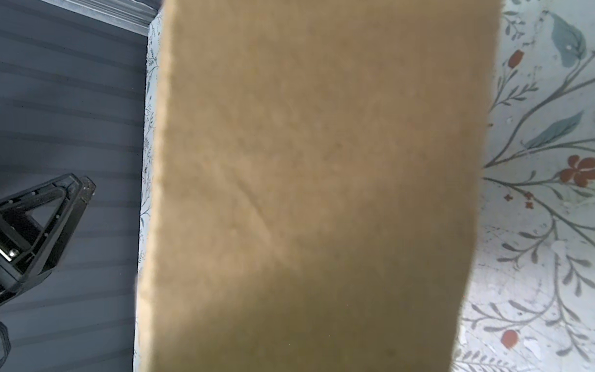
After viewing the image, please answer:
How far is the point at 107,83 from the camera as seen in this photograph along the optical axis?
68.7cm

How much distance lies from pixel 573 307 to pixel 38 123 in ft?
2.548

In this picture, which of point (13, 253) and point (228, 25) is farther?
point (13, 253)

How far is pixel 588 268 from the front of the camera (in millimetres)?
170

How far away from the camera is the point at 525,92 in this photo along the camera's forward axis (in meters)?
0.191

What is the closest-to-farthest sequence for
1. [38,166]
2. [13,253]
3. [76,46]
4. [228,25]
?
[228,25], [13,253], [38,166], [76,46]

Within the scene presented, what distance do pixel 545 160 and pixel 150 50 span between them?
0.733 meters

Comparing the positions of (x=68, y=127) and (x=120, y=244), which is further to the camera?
(x=120, y=244)

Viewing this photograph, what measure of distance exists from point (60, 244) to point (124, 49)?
565 mm

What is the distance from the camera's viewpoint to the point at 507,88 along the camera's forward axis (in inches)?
7.76

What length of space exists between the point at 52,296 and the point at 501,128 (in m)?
0.735

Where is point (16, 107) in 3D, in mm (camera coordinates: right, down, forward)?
(-512, -134, 578)

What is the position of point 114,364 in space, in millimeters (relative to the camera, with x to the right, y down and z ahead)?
(-366, 334, 669)

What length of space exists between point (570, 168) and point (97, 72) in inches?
30.90

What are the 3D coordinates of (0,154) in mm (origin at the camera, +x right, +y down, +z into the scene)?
(-521, -52, 560)

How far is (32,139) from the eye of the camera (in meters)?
0.592

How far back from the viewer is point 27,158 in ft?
1.922

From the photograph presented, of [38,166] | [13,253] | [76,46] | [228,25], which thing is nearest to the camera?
[228,25]

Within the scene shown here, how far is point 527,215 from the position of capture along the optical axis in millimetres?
189

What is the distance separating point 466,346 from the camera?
0.212 metres

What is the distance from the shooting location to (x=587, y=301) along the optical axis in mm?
171

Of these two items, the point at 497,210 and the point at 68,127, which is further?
the point at 68,127

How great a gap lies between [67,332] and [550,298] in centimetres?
74.0
